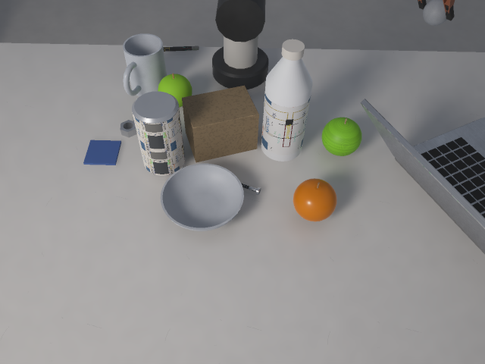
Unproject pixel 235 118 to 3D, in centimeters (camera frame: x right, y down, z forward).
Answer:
(-1.1, -9.6, 69.6)

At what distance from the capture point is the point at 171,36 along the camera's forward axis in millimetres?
2066

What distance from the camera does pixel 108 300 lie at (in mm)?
593

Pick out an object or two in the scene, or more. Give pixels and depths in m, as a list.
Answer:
- bowl [201,196]: 0.696 m
- can [159,132]: 0.646 m

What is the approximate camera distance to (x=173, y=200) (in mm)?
683

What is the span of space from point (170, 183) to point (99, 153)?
0.15 meters

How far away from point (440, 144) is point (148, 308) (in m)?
0.53

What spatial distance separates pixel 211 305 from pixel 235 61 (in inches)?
17.65

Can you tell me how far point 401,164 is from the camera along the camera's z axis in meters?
0.74

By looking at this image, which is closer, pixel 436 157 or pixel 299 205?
pixel 299 205

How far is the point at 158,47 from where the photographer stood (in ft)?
2.69

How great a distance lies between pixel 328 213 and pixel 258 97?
0.978 feet

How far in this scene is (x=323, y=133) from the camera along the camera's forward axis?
0.74m

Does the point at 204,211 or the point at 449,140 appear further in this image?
the point at 449,140

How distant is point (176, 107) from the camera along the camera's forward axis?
2.125ft

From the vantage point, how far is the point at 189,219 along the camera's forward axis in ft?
2.19

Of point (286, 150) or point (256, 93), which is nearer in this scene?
point (286, 150)

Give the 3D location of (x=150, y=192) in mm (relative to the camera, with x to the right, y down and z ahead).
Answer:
(-141, 17, 703)
